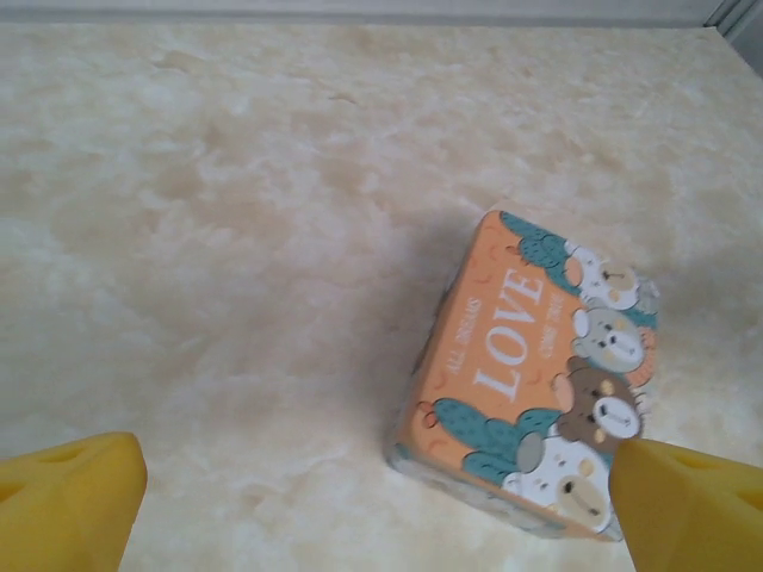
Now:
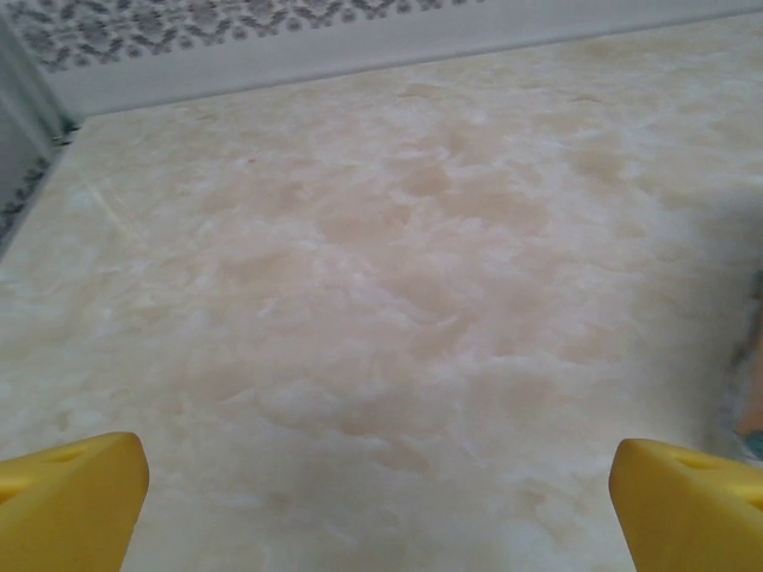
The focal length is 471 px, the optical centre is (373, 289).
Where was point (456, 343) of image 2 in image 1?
[197, 364]
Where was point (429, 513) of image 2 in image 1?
[164, 528]
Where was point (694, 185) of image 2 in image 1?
[416, 202]
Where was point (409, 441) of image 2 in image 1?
[148, 465]
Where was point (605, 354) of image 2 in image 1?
[323, 367]
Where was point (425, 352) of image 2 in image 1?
[166, 375]
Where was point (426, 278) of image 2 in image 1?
[172, 295]
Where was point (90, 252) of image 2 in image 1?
out of view
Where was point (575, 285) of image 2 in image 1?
[308, 301]
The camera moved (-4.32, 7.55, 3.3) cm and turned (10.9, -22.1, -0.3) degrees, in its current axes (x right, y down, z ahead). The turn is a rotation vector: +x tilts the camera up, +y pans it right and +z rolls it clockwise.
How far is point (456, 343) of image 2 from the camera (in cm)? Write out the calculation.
In image 1: (197, 364)
Lens distortion: small
With the camera's turn undone = (197, 364) rotated by (-10.9, 22.1, 0.3) degrees = (383, 452)
Disparity in y = 452 − 343 = 109 px
Pixels from centre = 452 − 289 = 163 px
Depth = (focal length × move down − pixels from centre × move ahead) ÷ disparity = (471 × 7.55 − 163 × 3.3) ÷ 109 = (3556.05 − 537.9) ÷ 109 = 3018.15 ÷ 109 = 27.7 cm
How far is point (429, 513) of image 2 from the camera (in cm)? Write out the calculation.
In image 1: (164, 528)
Lens distortion: small
With the camera's turn undone = (164, 528) rotated by (-10.9, 22.1, 0.3) degrees = (345, 624)
Disparity in y = 624 − 513 = 111 px
Pixels from centre = 624 − 289 = 335 px
Depth = (focal length × move down − pixels from centre × move ahead) ÷ disparity = (471 × 7.55 − 335 × 3.3) ÷ 111 = (3556.05 − 1105.5) ÷ 111 = 2450.55 ÷ 111 = 22.1 cm
